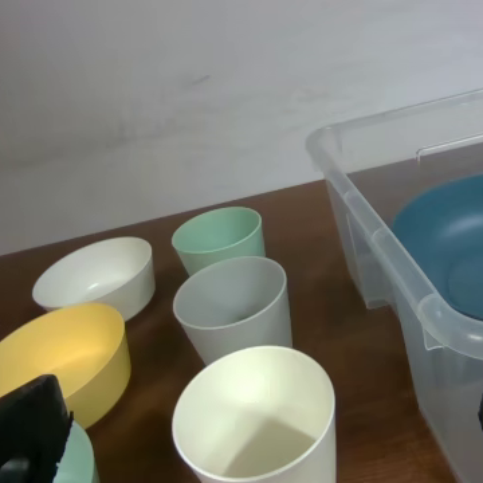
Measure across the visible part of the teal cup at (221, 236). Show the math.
Real span ≈ 7.5 cm
Edge pixels: (176, 249), (260, 226)
Span in pixels = √((260 - 176)² + (249 - 226)²) = 87 px
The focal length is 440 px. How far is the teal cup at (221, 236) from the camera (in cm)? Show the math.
Distance from the camera = focal length · real span / span in pixels = 440 · 7.5 / 87 = 37.9 cm
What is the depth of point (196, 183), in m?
0.616
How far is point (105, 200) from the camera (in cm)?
61.5
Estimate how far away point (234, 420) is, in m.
0.242
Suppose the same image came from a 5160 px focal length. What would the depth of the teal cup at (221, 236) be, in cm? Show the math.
Distance from the camera = focal length · real span / span in pixels = 5160 · 7.5 / 87 = 444.8 cm
